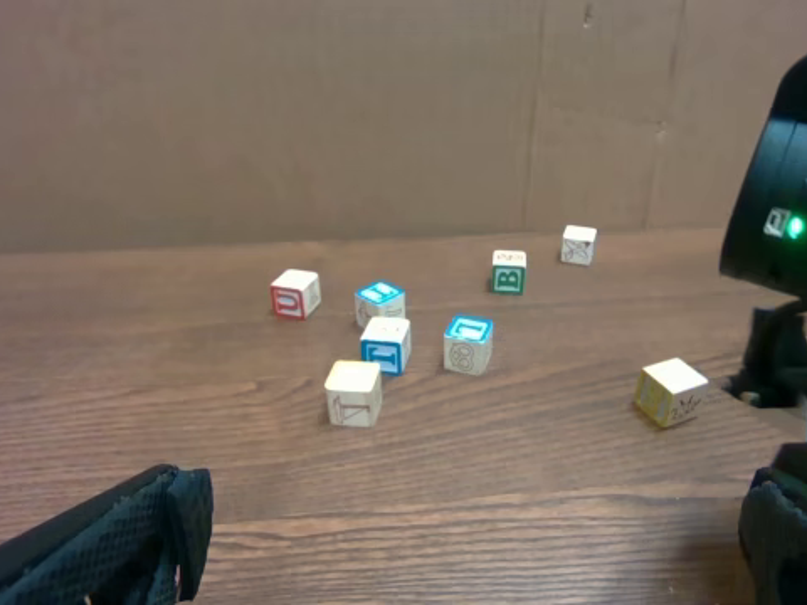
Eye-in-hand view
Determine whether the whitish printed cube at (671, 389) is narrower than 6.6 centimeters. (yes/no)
Yes.
